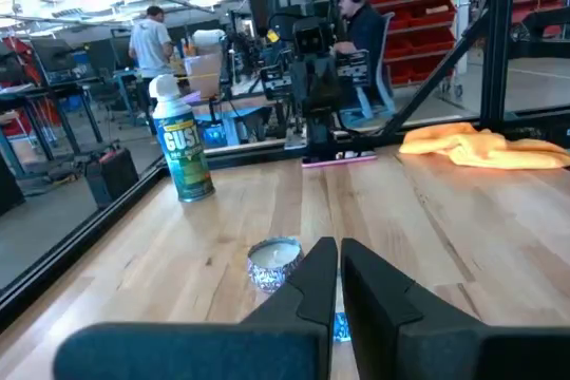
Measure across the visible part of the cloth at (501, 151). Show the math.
Physical size ~ 27.2 cm
Edge pixels: (409, 132), (568, 165)
Apparent size = sqrt((568 - 409)**2 + (165 - 132)**2) = 162 px
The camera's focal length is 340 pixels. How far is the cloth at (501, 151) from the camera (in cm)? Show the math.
Depth = focal length * physical size / apparent size = 340 * 27.2 / 162 = 57.1 cm
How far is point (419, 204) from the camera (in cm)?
49.0
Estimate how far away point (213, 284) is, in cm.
38.7
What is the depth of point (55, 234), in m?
2.471
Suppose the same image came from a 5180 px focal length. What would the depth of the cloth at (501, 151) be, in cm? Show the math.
Depth = focal length * physical size / apparent size = 5180 * 27.2 / 162 = 869.7 cm
